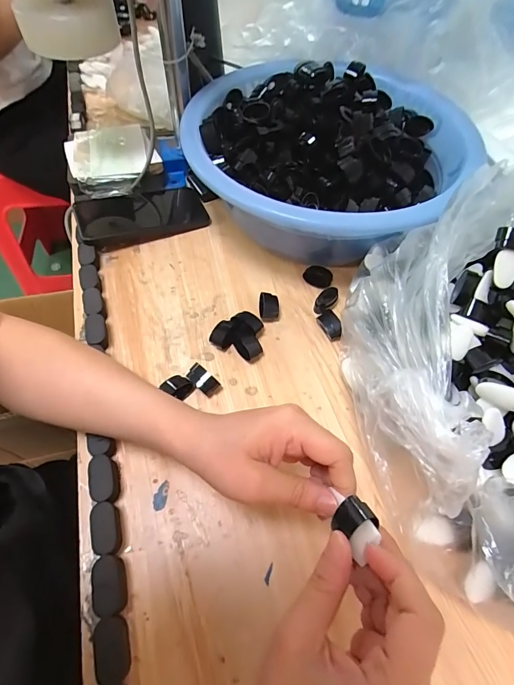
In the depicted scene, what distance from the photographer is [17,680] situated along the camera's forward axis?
22.4 cm

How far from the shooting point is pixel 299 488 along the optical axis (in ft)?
0.73

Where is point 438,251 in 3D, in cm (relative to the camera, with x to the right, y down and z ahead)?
(14.2, -7.1, 28.0)

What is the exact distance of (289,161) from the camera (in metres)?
0.48

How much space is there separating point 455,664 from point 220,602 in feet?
0.56

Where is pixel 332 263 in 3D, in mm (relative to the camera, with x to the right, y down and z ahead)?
(94, -98, 444)

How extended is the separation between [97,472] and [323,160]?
428 millimetres

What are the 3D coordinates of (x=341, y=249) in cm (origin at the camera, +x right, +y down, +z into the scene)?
(9.7, -10.6, 41.3)

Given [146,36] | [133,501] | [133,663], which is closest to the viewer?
[133,663]

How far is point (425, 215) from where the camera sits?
35.4 cm

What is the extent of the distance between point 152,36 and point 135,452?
1017mm

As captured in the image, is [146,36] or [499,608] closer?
[499,608]

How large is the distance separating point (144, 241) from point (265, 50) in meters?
0.36

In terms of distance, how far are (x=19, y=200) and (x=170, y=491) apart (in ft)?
2.97

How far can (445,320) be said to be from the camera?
0.26 m

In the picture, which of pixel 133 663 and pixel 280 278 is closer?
pixel 133 663

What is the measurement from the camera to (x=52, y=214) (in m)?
1.27

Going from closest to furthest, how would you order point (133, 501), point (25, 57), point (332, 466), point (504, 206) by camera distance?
1. point (332, 466)
2. point (133, 501)
3. point (504, 206)
4. point (25, 57)

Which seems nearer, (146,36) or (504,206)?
(504,206)

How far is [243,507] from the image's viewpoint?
297 millimetres

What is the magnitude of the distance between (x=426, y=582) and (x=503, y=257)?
27.9cm

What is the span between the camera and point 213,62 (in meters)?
0.53

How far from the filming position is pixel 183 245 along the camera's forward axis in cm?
47.4
